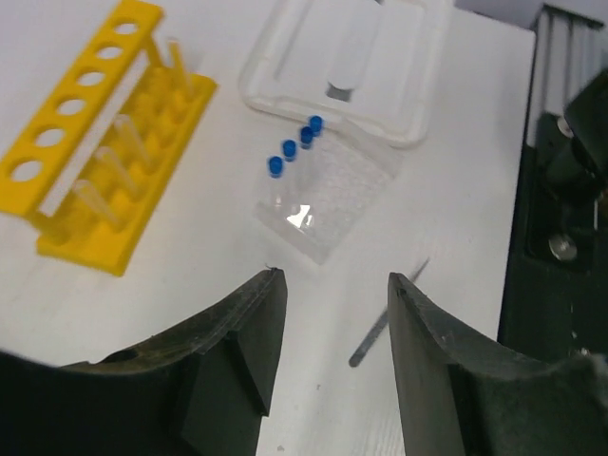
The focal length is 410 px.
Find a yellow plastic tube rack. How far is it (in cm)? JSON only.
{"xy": [91, 232], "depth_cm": 36.2}
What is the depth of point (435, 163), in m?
0.455
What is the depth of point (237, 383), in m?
0.091
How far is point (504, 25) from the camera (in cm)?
57.3
